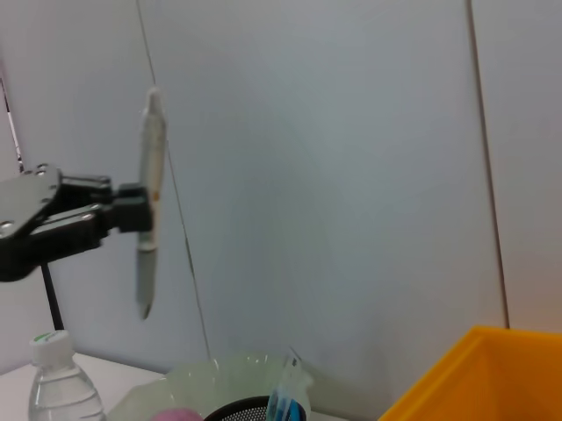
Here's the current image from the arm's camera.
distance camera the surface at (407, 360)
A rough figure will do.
Depth: 526 mm.

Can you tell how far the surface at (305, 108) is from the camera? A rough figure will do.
Estimated at 532 mm.

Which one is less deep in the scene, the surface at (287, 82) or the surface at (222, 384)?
the surface at (287, 82)

